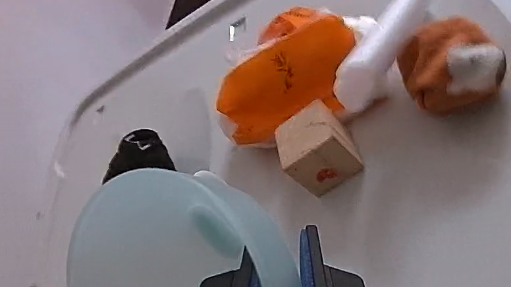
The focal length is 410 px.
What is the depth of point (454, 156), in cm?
19.9
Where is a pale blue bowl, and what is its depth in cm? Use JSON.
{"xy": [174, 253], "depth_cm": 11.5}
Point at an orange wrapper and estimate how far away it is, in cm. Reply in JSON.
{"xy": [279, 82], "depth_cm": 26.1}
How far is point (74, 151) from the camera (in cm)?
47.1
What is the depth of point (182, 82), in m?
0.40
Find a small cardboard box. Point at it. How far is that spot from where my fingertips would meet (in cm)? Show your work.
Where the fingertips would meet: at (287, 254), depth ~ 12.9 cm
Small cardboard box: at (318, 152), depth ~ 21.7 cm
Forward = object depth - fingertip depth = 21.7 - 12.9 = 8.8 cm
Right of the fingertips ~ 1.7 cm
Down from the fingertips ~ -3.2 cm
Straight-line distance = sqrt(forward**2 + right**2 + down**2) = sqrt(8.8**2 + 1.7**2 + (-3.2)**2) = 9.5 cm
